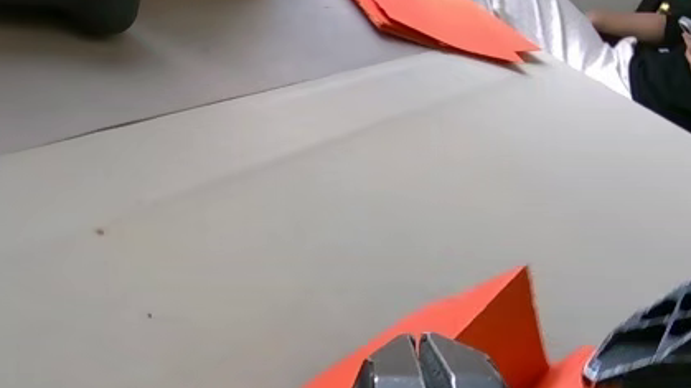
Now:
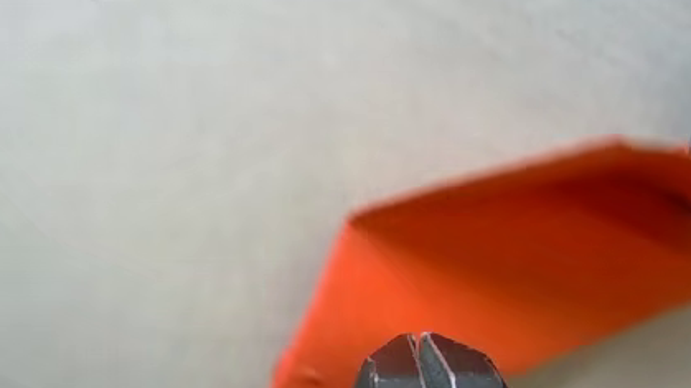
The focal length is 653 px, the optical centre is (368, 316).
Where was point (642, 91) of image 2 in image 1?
out of view
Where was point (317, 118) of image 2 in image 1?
out of view
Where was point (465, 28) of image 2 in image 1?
out of view
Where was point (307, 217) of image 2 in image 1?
out of view
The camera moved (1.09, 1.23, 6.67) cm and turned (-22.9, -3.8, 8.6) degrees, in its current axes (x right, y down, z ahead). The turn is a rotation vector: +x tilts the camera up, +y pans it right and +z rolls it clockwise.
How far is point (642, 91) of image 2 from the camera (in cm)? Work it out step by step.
In image 1: out of view, so can't triangulate
Depth by eye ≈ 16.4 cm
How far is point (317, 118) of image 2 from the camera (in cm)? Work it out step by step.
In image 1: out of view, so can't triangulate
Depth by eye ≈ 14.3 cm
